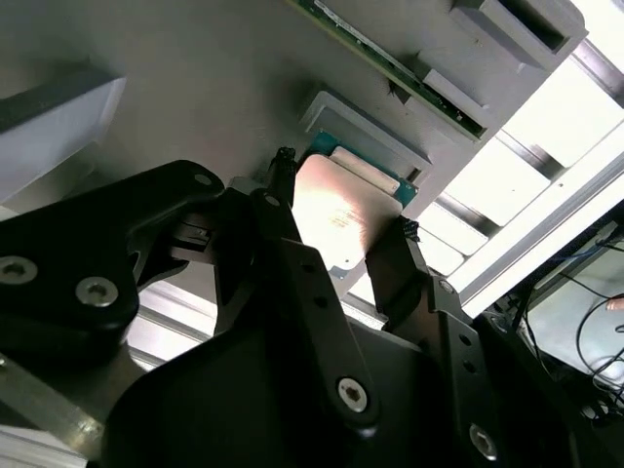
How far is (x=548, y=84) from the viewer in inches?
6.28

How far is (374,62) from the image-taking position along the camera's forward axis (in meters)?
0.126

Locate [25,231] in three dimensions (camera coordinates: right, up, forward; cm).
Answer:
(-5.0, 0.0, 6.8)

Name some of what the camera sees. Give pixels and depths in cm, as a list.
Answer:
- cpu (343, 217): 14.7 cm

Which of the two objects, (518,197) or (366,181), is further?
(518,197)

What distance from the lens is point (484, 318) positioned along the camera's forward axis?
0.352ft

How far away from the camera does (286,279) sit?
0.263ft

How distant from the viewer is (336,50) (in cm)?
14.8

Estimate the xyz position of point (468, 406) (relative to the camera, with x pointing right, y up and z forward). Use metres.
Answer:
(0.030, -0.033, 0.072)

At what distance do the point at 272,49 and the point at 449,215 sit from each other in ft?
0.380

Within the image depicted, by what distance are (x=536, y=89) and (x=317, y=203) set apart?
0.331ft

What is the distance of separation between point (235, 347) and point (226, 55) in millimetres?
121

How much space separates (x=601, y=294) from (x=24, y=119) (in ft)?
4.670

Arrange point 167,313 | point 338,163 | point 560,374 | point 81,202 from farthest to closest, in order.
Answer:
1. point 560,374
2. point 167,313
3. point 338,163
4. point 81,202

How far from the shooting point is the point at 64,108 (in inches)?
4.90

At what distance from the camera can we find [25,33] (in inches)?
5.80

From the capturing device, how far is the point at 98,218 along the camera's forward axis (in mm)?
78

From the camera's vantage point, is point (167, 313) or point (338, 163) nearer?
point (338, 163)
